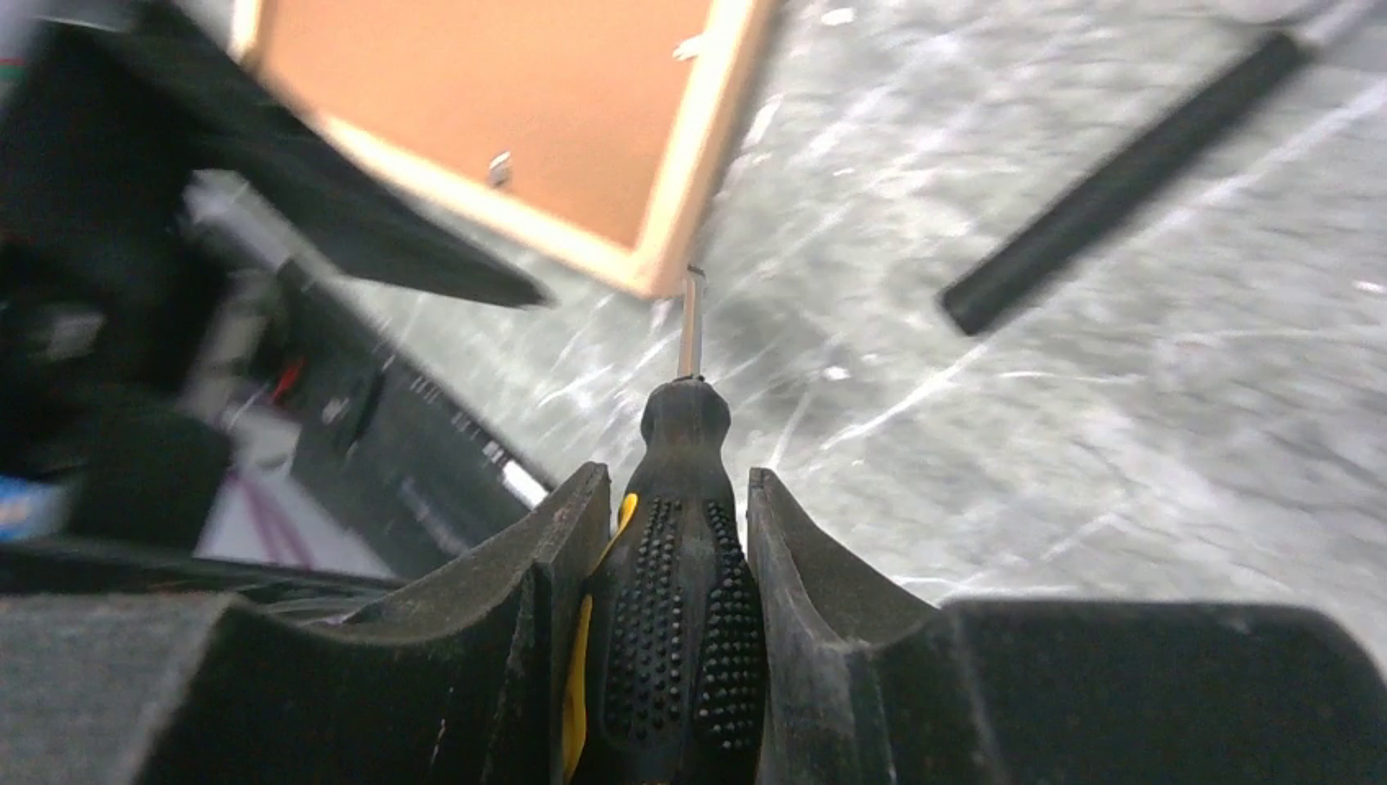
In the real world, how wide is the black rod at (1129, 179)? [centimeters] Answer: 1.8
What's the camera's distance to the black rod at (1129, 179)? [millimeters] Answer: 230
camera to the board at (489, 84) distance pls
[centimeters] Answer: 35.5
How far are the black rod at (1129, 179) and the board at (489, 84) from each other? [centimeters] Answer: 28.9
